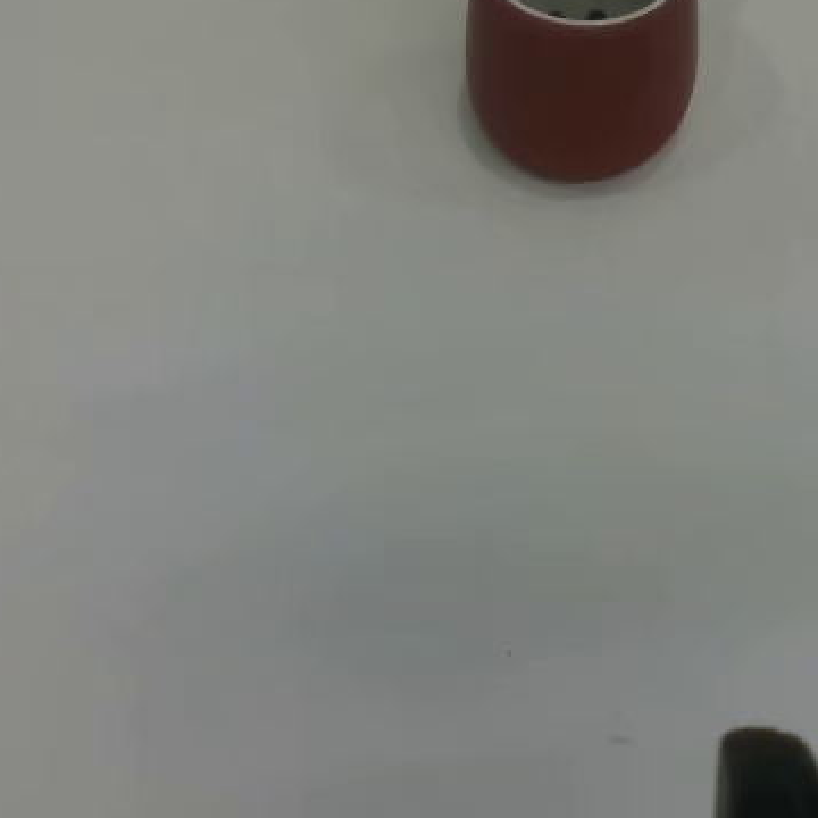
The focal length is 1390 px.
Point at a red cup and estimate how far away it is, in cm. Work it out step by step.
Position in the image: (578, 53)
Edges: (466, 65), (696, 65)
Size in the image = 696 - 466 = 230 px
Physical size: about 8.9 cm
Distance = focal length * physical size / size in the image = 1390 * 8.9 / 230 = 53.8 cm
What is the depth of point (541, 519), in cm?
49.6
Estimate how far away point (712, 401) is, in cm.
51.4
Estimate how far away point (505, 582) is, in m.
0.487
